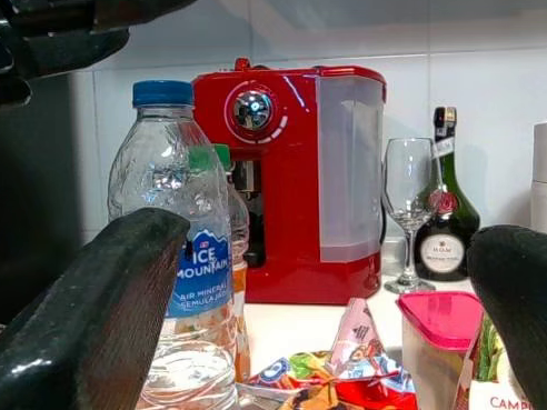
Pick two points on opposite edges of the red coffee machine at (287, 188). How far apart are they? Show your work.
Physical size ≈ 27.6 cm
Opposite edges: (286, 303), (290, 69)
Size in the image = √((290 − 286)² + (303 − 69)²) = 234 px
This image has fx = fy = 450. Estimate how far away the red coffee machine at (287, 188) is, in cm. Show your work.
Distance from the camera = focal length × physical size / size in the image = 450 × 27.6 / 234 = 53.1 cm
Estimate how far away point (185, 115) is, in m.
0.239
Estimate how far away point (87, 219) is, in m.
0.761
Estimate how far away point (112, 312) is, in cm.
6.3
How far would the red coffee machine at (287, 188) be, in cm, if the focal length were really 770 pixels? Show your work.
Distance from the camera = focal length × physical size / size in the image = 770 × 27.6 / 234 = 90.8 cm
